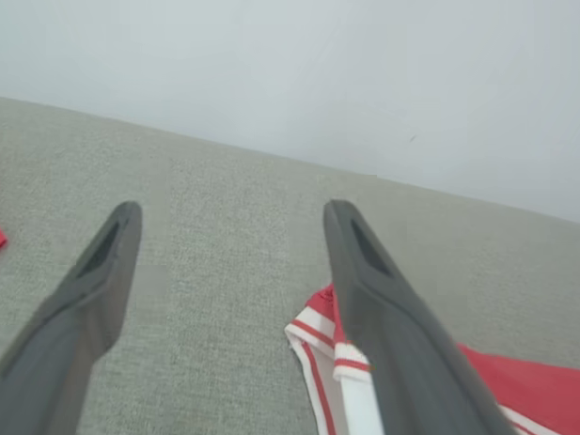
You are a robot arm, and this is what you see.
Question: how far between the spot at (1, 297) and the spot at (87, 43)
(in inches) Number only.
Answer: 17.1

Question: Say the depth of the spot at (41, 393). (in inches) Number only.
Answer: 2.4

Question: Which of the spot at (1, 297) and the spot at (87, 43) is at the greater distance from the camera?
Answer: spot at (87, 43)

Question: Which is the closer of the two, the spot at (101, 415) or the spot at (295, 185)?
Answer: spot at (101, 415)

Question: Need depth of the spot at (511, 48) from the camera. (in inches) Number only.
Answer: 24.2

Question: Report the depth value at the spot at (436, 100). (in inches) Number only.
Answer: 25.2

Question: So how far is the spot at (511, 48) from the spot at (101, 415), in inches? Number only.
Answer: 25.2

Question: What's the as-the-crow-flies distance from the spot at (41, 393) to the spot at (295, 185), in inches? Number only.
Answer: 14.3

